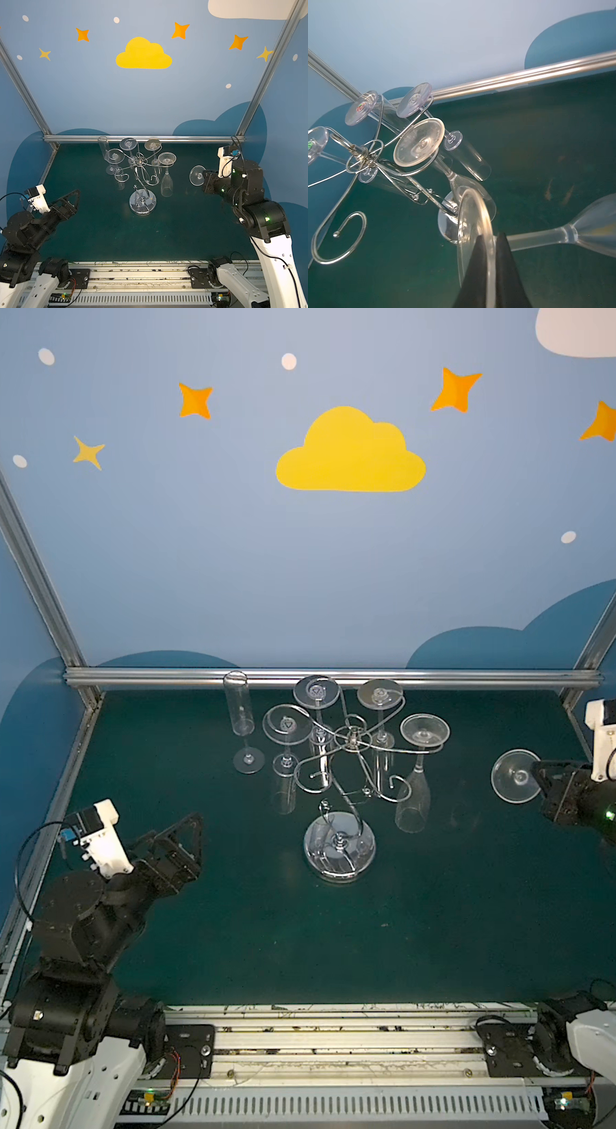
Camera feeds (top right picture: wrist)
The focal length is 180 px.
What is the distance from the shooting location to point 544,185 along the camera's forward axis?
17.58 inches

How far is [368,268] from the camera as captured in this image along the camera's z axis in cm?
59.8

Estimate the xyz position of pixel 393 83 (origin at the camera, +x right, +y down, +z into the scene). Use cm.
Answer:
(-28.7, -28.7, 80.1)

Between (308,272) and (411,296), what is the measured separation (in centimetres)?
43.6

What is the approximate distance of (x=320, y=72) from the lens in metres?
0.803

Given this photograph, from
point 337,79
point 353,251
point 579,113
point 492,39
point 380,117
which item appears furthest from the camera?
point 337,79

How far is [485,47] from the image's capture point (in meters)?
0.554

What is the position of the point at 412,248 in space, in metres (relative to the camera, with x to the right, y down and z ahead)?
(-0.135, 0.250, 0.557)

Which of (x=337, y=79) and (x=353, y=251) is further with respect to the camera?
(x=337, y=79)

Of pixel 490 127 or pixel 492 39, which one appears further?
pixel 490 127

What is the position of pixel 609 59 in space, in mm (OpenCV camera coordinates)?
(421, -253, 440)

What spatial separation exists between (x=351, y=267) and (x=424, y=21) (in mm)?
738

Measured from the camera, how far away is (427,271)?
0.505m

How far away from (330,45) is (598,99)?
3.087ft

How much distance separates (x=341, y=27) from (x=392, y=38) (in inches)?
6.65

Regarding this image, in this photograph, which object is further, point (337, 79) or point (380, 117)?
point (337, 79)

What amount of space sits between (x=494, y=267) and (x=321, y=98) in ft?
3.226

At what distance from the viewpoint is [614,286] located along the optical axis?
0.313m

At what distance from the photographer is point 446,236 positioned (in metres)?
0.504

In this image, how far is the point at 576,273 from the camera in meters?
0.348

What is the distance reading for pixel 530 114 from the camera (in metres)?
0.564

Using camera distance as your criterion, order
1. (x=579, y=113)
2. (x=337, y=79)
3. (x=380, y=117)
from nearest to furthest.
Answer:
(x=380, y=117), (x=579, y=113), (x=337, y=79)

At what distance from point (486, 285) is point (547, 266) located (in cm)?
40.1
